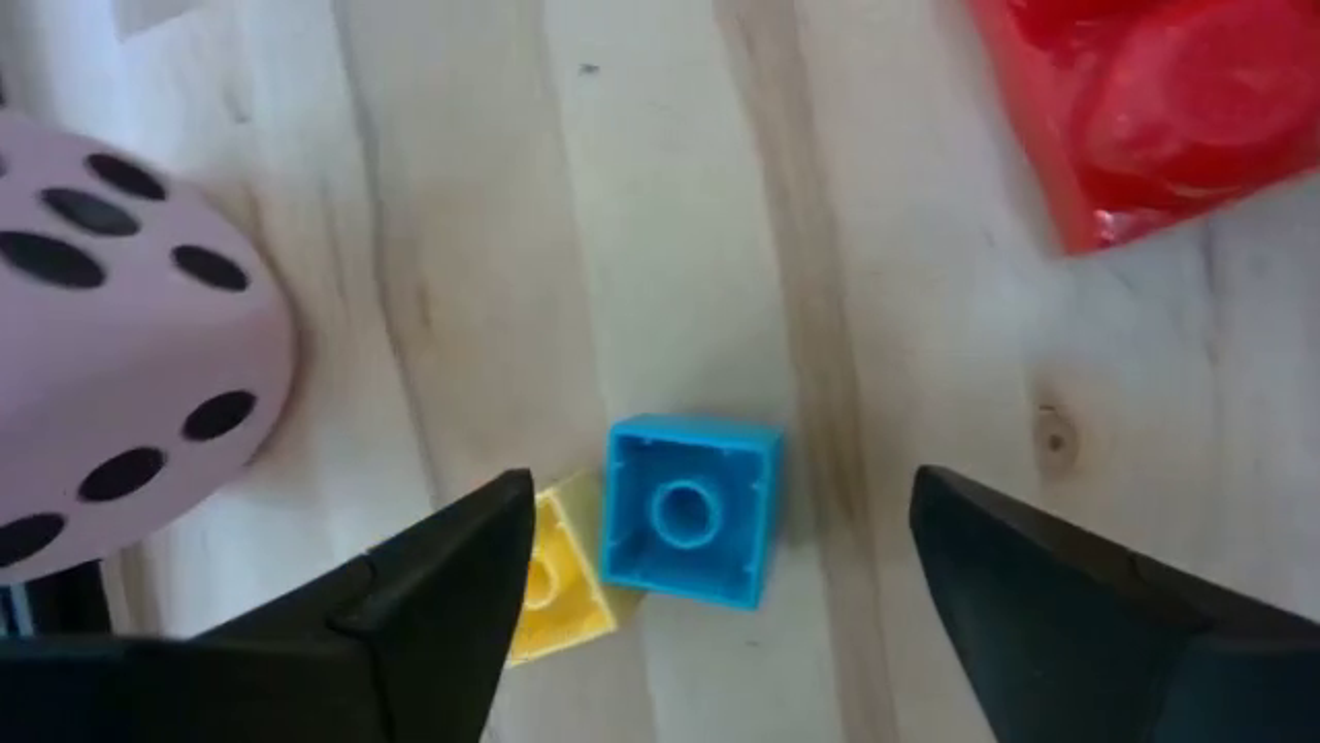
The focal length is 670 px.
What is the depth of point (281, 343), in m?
0.167
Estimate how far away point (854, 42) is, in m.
0.130
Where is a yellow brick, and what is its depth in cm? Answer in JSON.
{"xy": [551, 583], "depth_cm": 13.7}
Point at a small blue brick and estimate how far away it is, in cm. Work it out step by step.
Position in the image: (691, 512)
Opposite edges: (604, 500), (776, 519)
Size in the image = √((776 - 604)² + (519 - 500)²) = 173 px
True size ≈ 3.3 cm
Depth = focal length · true size / size in the image = 670 · 3.3 / 173 = 12.8 cm
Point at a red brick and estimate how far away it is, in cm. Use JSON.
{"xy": [1156, 104], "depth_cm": 9.6}
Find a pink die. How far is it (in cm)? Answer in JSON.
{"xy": [114, 372], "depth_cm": 12.9}
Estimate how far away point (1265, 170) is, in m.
0.095
